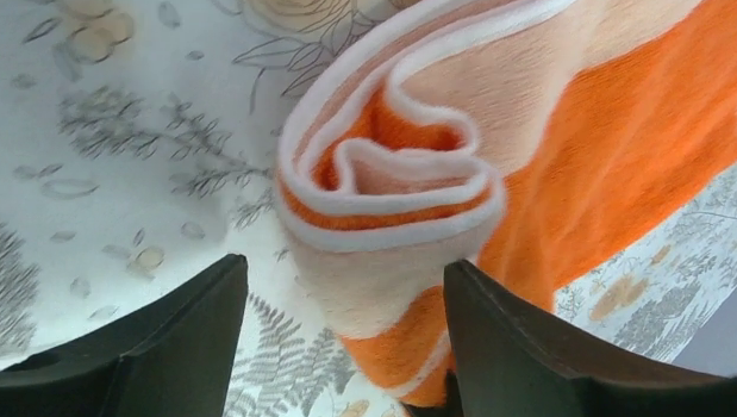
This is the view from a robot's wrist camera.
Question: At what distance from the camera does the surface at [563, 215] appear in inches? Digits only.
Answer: 8.2

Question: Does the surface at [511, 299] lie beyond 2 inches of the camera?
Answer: yes

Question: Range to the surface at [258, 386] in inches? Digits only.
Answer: 8.2

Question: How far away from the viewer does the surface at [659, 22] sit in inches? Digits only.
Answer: 6.9

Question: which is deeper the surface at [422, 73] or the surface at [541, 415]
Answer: surface at [422, 73]

